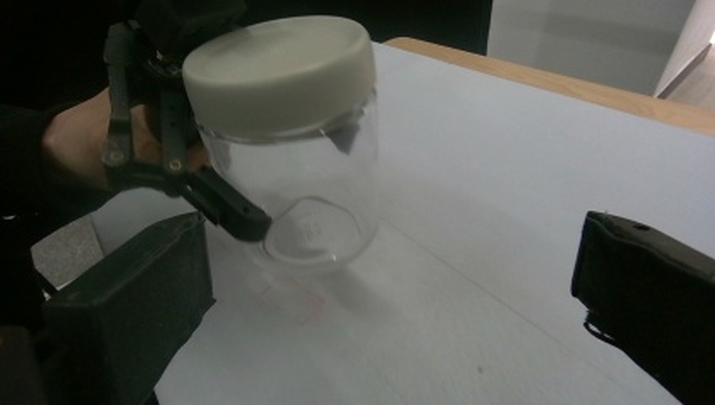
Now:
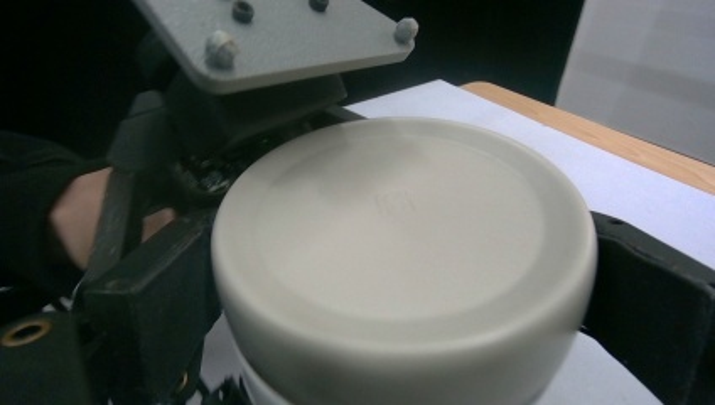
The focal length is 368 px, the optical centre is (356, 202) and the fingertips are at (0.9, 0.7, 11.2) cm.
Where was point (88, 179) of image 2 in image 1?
[68, 112]
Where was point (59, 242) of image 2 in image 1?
[56, 159]
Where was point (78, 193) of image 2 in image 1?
[63, 121]
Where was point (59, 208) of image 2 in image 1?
[49, 135]
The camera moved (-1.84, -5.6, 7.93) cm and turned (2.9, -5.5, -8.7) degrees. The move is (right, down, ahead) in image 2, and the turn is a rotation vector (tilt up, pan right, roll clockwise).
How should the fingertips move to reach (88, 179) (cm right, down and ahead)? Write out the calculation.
Same point in image 1: (68, 112)
Lens distortion: small
Without the rotation = (68, 112) rotated by (-2.9, 5.5, 8.7) degrees = (138, 100)
Disparity in y = 100 - 179 = -79 px
Pixels from centre = 100 - 202 = -102 px
Depth = (focal length * move down - pixels from centre * move ahead) / disparity = (368 * (-5.6) - (-102) * 7.93) / (-79) = (-2060.8 - (-808.86)) / (-79) = -1251.94 / (-79) = 15.8 cm
Right of the camera: about -11.7 cm
Down from the camera: about -1.0 cm
Offset = (right, down, depth) - fingertips = (-11.7, -1.0, 15.8) - (0.9, 0.7, 11.2) = (-12.6, -1.7, 4.6) cm
Between the fingers? no
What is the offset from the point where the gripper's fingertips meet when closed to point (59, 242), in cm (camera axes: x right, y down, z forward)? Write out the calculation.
Same point in image 1: (56, 159)
Lens distortion: small
Without the rotation = (56, 159) rotated by (-2.9, 5.5, 8.7) degrees = (120, 141)
Disparity in y = 141 - 242 = -101 px
Pixels from centre = 141 - 202 = -61 px
Depth = (focal length * move down - pixels from centre * move ahead) / disparity = (368 * (-5.6) - (-61) * 7.93) / (-101) = (-2060.8 - (-483.73)) / (-101) = -1577.07 / (-101) = 15.6 cm
Right of the camera = (x - centre x) * depth / focal length = (59 - 356) * 15.6 / 368 = -12.6 cm
Down from the camera = (y - centre y) * depth / focal length = (242 - 202) * 15.6 / 368 = 1.7 cm
Offset = (right, down, depth) - fingertips = (-12.6, 1.7, 15.6) - (0.9, 0.7, 11.2) = (-13.5, 1.0, 4.4) cm
Between the fingers? no
